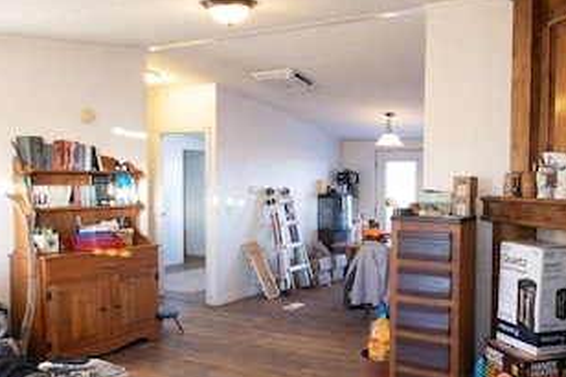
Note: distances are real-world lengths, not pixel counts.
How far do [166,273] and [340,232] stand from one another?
2835 millimetres

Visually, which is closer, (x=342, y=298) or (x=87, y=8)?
(x=87, y=8)

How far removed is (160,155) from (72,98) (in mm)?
2139

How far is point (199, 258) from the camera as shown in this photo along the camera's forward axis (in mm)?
9476

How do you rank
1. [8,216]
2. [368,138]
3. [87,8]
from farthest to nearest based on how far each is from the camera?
1. [368,138]
2. [8,216]
3. [87,8]

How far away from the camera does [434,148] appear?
352 centimetres

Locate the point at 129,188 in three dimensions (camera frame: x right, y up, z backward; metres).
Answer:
(-1.40, -0.01, -5.28)

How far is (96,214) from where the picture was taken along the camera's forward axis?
5.12 meters

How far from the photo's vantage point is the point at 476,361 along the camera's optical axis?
3156 millimetres

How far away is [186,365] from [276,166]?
12.2 ft

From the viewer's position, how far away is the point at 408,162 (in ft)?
30.1

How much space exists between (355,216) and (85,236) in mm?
5623

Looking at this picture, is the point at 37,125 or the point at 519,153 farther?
the point at 37,125

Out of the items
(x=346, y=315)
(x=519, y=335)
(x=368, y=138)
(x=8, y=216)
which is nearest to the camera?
(x=519, y=335)

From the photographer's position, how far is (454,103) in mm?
3421

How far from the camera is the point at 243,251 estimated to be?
6761 millimetres

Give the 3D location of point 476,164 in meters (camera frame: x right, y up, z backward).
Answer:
(1.31, 0.16, -3.30)

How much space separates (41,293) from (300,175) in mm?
4441

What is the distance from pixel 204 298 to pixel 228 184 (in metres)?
1.43

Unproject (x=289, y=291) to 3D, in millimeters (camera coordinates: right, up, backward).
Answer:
(127, -1382, -6943)

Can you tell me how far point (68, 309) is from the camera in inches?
178

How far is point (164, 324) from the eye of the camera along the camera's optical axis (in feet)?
18.2

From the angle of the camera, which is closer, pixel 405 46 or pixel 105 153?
pixel 405 46
